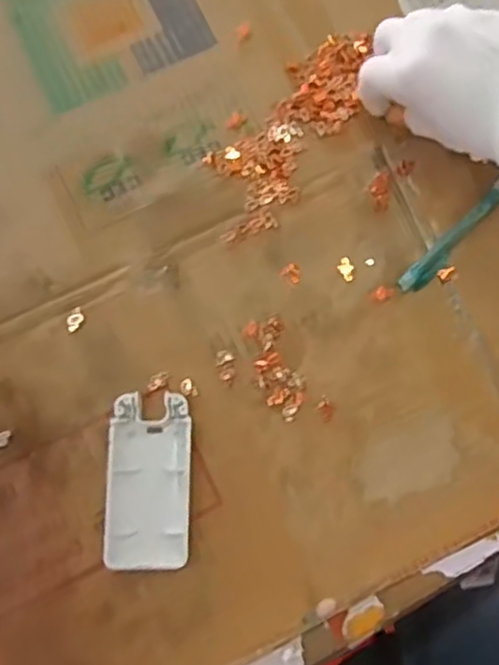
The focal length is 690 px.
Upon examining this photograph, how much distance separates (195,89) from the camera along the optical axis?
0.445 m

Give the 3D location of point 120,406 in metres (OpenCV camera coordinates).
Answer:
(-0.071, 0.042, 0.405)

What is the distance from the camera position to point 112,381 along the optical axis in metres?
0.419

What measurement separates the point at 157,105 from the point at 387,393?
23.1cm

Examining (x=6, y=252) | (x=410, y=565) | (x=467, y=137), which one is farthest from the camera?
(x=6, y=252)

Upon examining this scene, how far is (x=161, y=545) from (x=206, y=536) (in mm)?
26

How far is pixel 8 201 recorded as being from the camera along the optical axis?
0.440 metres

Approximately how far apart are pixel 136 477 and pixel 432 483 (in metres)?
0.170

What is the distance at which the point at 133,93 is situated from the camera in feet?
1.462

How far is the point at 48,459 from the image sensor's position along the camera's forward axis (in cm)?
41.8

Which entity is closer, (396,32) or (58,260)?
(396,32)

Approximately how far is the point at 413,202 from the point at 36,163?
235 mm

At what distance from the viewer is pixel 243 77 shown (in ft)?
1.458

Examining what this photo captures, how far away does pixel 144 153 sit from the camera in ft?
1.437

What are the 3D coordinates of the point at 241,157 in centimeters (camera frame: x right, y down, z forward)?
(-0.4, -10.9, 43.2)

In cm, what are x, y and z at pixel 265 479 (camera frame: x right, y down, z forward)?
(1.1, 8.5, 40.5)

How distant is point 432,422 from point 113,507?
0.617 feet

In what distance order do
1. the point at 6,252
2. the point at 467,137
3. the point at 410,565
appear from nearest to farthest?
the point at 467,137, the point at 410,565, the point at 6,252

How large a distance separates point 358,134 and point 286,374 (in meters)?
0.159

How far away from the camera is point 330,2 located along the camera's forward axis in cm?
45.0

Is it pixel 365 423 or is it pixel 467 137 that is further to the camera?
pixel 365 423

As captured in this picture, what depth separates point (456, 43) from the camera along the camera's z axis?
1.113 ft

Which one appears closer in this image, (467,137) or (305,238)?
(467,137)
